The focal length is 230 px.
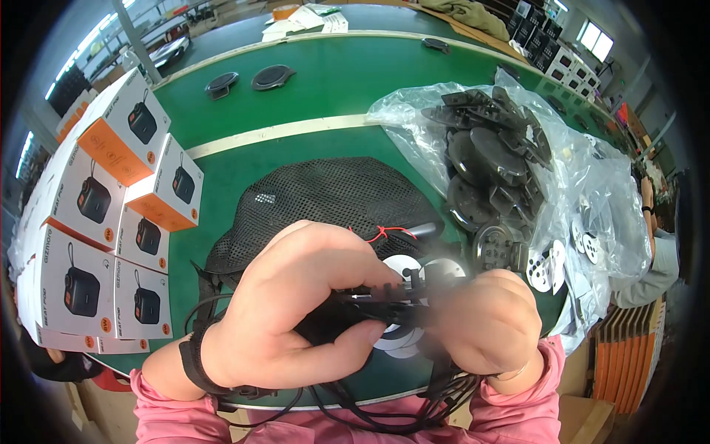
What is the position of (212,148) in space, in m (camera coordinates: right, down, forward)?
(-0.241, -0.140, 0.340)

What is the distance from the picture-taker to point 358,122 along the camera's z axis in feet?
1.17

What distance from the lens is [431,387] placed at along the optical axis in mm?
213

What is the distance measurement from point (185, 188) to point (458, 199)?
0.38 m

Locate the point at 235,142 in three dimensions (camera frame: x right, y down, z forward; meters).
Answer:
(-0.193, -0.145, 0.343)

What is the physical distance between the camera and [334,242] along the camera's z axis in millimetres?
102

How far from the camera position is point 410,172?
0.32 m

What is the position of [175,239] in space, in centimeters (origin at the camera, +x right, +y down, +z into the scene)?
(-27.3, 2.2, 28.6)

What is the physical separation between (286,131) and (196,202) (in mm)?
187

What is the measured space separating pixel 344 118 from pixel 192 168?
0.26 meters

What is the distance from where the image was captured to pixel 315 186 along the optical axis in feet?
0.81

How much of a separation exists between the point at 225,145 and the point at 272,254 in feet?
1.10

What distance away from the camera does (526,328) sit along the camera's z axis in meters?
0.09

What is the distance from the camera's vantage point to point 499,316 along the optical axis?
3.52 inches

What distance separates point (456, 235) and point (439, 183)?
0.261 feet

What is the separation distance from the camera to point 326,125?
0.35 meters

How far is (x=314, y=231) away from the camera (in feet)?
0.34
